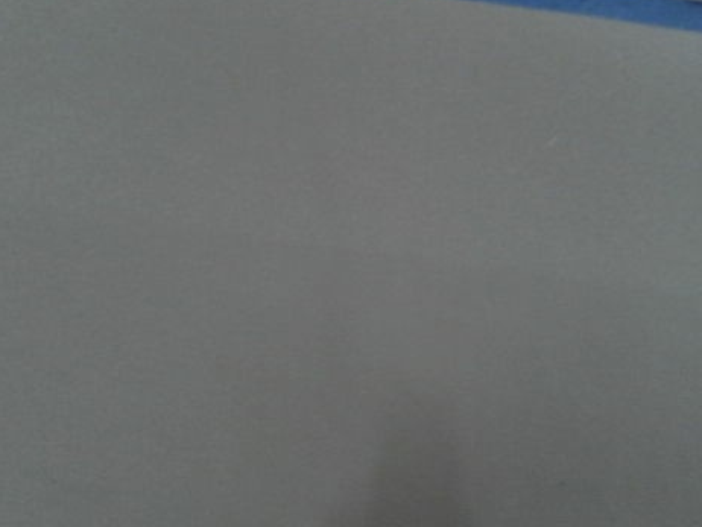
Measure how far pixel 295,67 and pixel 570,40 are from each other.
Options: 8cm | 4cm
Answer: 8cm
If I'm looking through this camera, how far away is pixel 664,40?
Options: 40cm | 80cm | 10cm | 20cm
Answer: 20cm
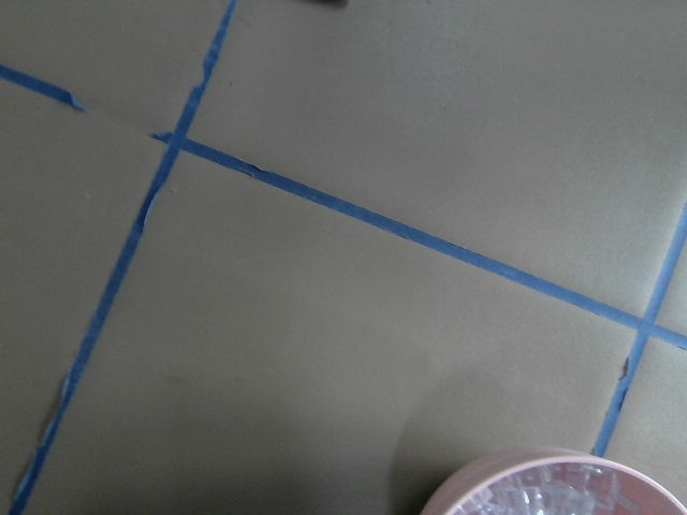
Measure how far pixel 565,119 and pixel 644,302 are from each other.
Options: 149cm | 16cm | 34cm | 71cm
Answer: 16cm
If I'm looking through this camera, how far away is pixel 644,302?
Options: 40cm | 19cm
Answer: 40cm
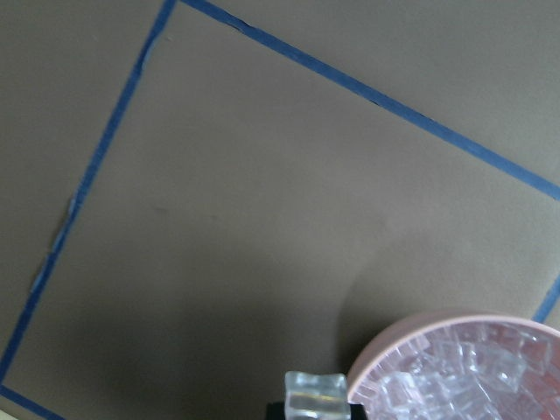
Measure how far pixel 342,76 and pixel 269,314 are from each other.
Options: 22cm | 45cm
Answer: 22cm
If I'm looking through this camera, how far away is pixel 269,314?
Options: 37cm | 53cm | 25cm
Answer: 37cm
